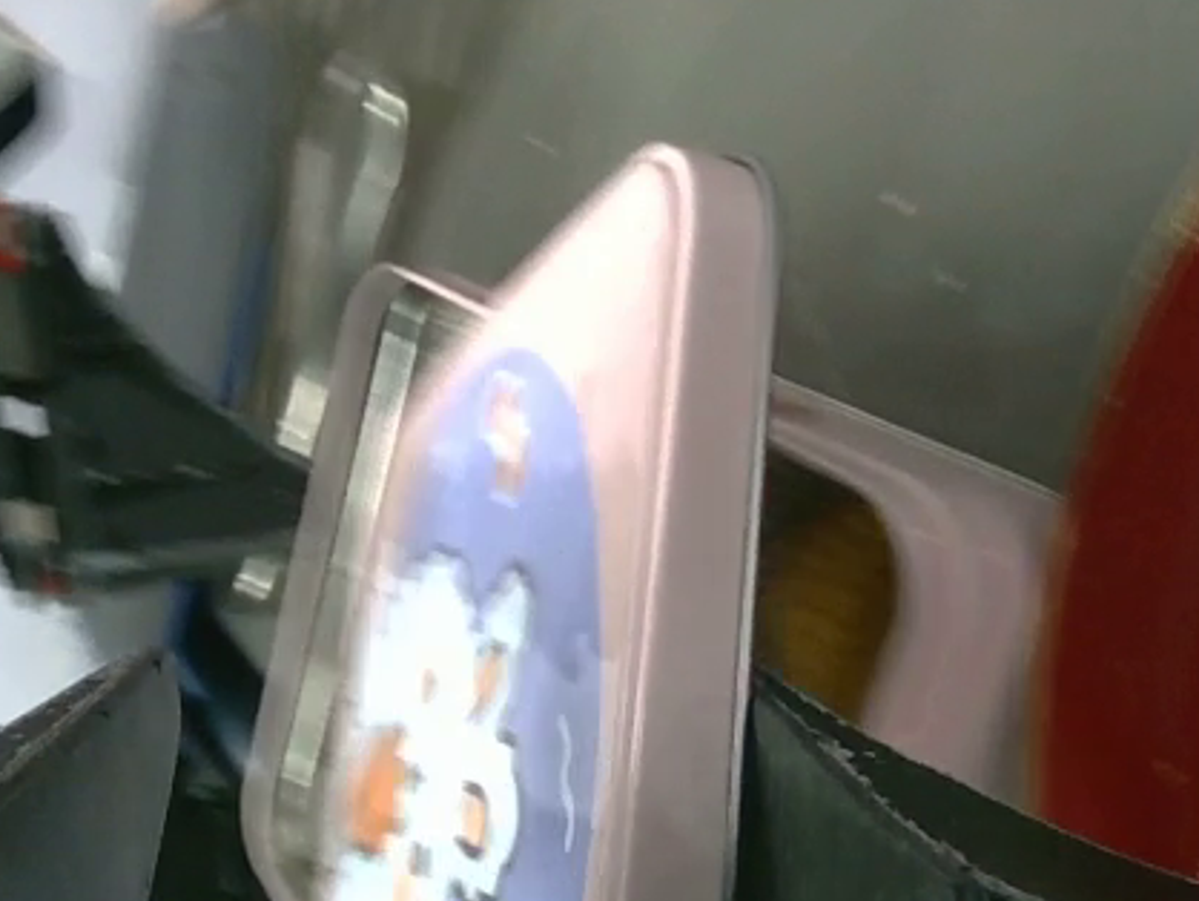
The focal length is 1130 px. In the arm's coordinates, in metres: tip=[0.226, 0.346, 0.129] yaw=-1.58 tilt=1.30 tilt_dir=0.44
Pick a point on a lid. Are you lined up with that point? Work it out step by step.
Lid: at (491, 793)
Going straight down, the gripper lands at: (499, 672)
Offset right in the image ≈ 0.000 m
Offset up in the image ≈ -0.016 m
Image right, in the arm's axes = (cos(yaw), sin(yaw)) = (cos(-1.58), sin(-1.58)) = (-0.009, -1.000)
Image up, in the arm's axes = (-sin(yaw), cos(yaw)) = (1.000, -0.009)
Move = offset right * image right + offset up * image up = 0.000 * (-0.009, -1.000) + (-0.016) * (1.000, -0.009) = (-0.016, 0.000) m
Goal = tip + move = (0.226, 0.346) + (-0.016, 0.000) = (0.210, 0.346) m
Length of the move = sqrt((-0.016)^2 + 0.000^2) = 0.016 m
Lined up (within 0.02 m)? 0.016 < 0.02, so yes
